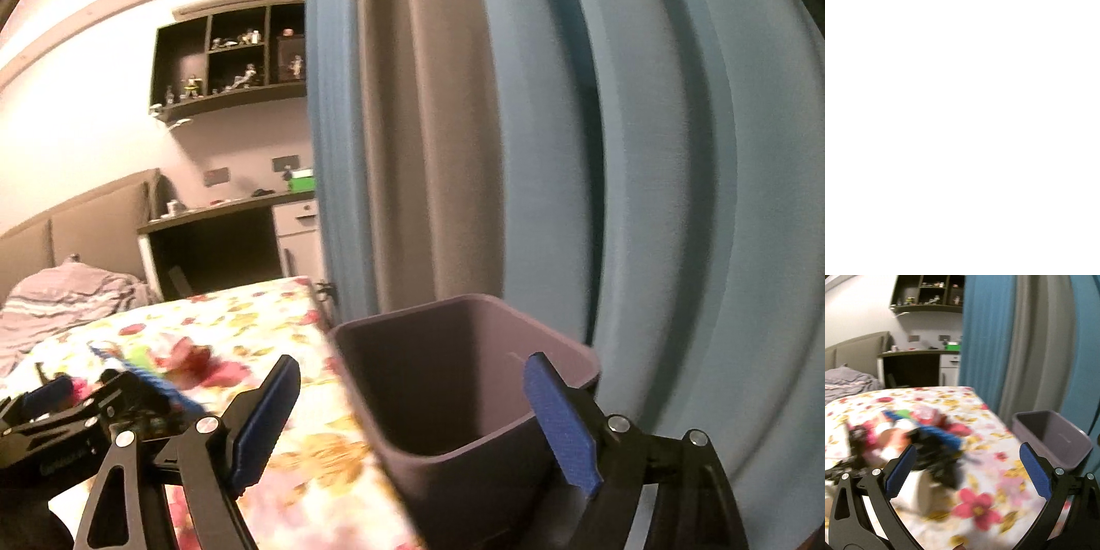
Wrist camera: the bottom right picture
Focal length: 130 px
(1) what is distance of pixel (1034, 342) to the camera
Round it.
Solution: 39 centimetres from the camera.
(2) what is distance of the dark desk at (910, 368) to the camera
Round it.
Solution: 145 centimetres from the camera.
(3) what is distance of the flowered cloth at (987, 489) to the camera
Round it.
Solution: 19 centimetres from the camera.
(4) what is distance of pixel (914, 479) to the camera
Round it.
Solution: 14 centimetres from the camera.
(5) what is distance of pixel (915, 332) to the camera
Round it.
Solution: 153 centimetres from the camera.
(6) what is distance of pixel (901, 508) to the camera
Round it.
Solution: 14 centimetres from the camera.
